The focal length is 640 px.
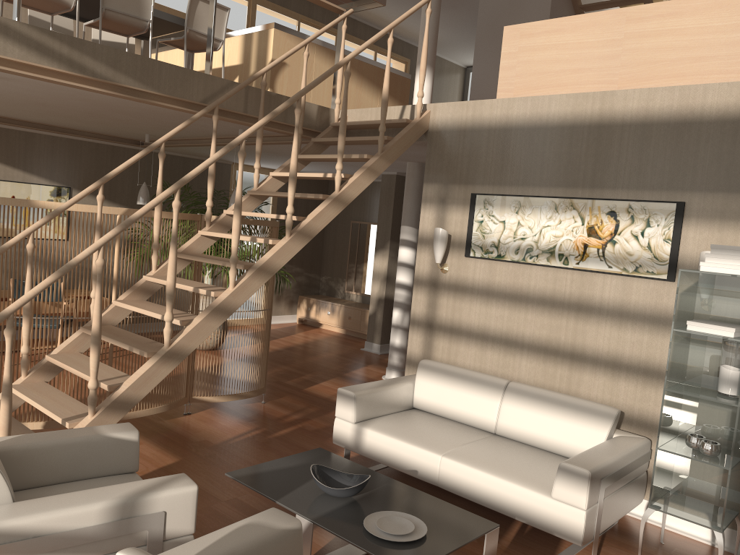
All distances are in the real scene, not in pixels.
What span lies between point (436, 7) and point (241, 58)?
2138 millimetres

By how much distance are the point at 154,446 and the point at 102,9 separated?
343cm

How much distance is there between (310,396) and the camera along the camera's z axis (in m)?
6.15

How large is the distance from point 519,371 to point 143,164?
18.9ft

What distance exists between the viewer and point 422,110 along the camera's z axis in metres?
5.23

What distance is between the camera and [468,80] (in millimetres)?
13114

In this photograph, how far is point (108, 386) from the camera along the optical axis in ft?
11.5

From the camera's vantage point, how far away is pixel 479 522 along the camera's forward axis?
3.09 meters

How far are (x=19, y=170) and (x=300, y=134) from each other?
375cm

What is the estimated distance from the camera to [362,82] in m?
7.50

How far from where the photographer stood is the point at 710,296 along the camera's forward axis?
3.55m

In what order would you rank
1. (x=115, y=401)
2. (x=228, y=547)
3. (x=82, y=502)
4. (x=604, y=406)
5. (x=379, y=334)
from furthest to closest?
(x=379, y=334) → (x=604, y=406) → (x=115, y=401) → (x=82, y=502) → (x=228, y=547)

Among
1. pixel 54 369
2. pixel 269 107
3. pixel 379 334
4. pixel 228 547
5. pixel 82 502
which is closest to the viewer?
pixel 228 547

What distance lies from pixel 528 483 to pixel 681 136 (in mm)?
2277

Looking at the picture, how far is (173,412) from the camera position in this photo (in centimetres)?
529

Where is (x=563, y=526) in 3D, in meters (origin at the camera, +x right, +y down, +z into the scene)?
(0.98, 1.26, 3.24)

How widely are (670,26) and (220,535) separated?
4007 mm

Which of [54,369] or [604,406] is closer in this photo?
[604,406]

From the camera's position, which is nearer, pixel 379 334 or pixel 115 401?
pixel 115 401

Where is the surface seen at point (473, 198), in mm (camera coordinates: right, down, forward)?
(789, -602, 4873)

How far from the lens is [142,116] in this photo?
5.87m

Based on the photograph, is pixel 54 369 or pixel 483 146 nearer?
pixel 54 369

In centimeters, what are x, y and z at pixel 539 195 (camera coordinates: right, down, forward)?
(120, -58, 454)
